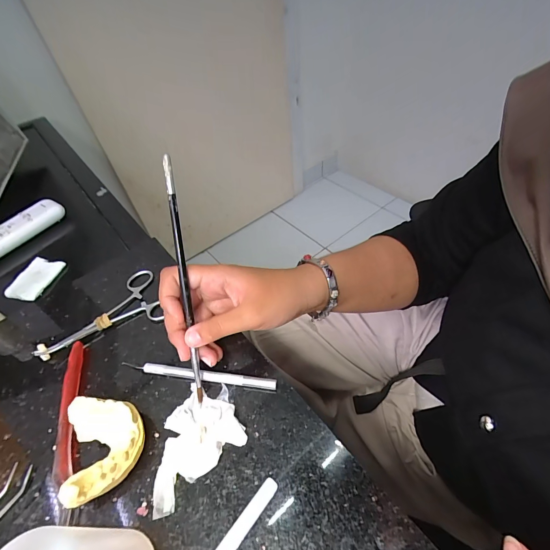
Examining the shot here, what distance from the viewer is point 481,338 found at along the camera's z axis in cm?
22.7

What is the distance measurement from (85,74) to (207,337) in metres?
0.930

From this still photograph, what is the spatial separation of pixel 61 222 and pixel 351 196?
1398 mm

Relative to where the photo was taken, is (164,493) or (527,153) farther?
(164,493)

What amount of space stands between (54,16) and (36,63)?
0.161m

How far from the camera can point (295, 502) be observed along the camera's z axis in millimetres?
201

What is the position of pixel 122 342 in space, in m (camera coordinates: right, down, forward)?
(-0.143, 0.063, 0.292)

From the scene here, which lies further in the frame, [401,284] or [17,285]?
[17,285]

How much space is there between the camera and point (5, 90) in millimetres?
828

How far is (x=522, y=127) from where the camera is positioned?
20.0 cm

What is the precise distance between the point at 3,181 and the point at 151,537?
558 millimetres

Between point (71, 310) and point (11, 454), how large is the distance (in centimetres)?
13.2

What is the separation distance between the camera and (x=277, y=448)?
222mm

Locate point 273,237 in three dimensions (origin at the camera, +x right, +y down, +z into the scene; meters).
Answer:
(-0.005, -0.176, 1.473)

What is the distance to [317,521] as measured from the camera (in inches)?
7.64

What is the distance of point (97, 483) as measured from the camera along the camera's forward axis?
20.2 centimetres

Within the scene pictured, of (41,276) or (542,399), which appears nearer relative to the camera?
(542,399)

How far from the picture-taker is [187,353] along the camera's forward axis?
241 millimetres

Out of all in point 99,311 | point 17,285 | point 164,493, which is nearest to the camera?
point 164,493

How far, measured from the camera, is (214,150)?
1.389m

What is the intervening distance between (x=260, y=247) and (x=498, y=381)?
1300mm

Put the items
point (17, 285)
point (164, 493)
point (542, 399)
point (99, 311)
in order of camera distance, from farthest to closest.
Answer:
point (17, 285) → point (99, 311) → point (164, 493) → point (542, 399)

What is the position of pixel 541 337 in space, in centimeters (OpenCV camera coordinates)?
(16.2, 3.8, 18.9)
